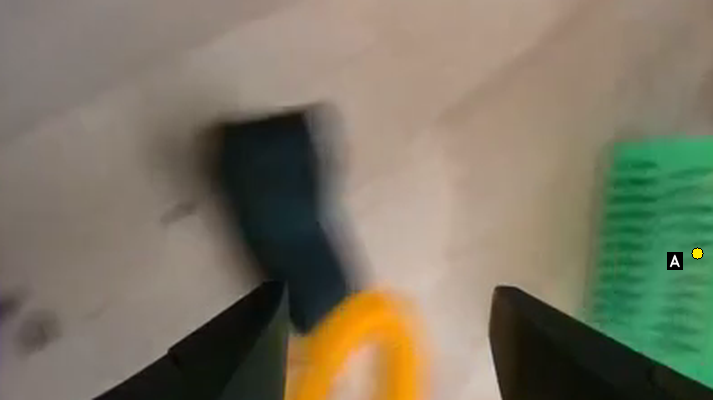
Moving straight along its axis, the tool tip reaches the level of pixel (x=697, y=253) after 12.4 centimeters.
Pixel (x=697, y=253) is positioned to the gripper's right.
